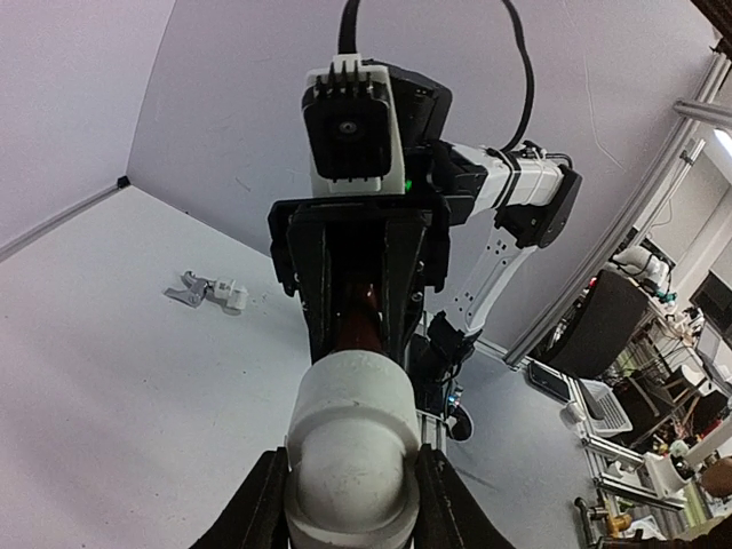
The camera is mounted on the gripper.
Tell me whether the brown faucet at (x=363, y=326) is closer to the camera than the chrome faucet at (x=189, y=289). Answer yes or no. yes
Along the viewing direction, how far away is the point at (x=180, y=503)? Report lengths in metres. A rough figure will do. 0.36 meters
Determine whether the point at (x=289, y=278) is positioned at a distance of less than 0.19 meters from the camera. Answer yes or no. no
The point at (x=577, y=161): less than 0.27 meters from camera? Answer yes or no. no
